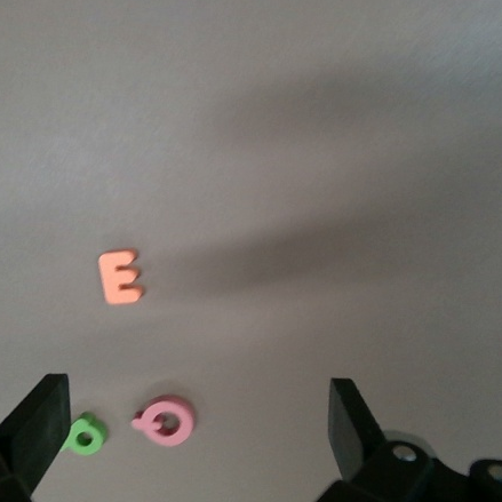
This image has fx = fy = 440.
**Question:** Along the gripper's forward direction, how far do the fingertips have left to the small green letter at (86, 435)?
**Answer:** The axial distance from the jaws to the small green letter at (86, 435) is 12.4cm.

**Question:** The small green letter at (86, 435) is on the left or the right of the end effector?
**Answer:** The small green letter at (86, 435) lies to the gripper's left.

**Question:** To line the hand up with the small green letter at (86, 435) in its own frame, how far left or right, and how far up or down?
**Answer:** To center the small green letter at (86, 435) on the tool axis, the gripper moves 8.5cm to the left and 8.5cm down.

